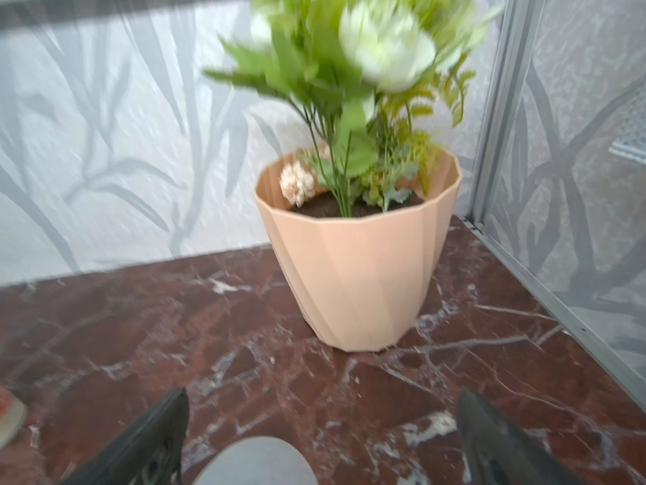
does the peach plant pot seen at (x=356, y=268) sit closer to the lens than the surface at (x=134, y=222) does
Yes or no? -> yes
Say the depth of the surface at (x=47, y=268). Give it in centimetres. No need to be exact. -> approximately 53 centimetres
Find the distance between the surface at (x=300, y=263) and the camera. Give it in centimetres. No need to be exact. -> approximately 24 centimetres
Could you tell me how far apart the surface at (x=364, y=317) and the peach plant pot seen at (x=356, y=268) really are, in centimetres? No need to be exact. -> approximately 7 centimetres
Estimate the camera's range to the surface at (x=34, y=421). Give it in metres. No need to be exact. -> approximately 0.30 metres
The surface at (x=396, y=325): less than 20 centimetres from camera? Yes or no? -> no
